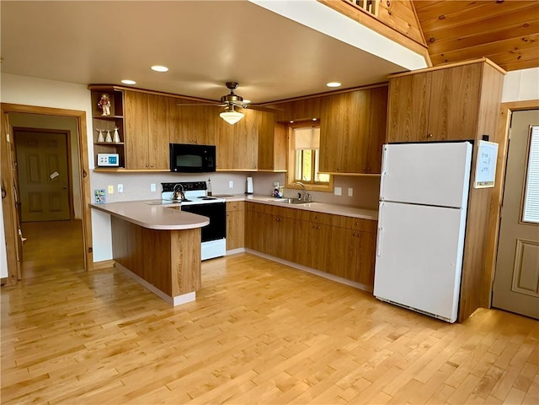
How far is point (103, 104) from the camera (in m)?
4.14
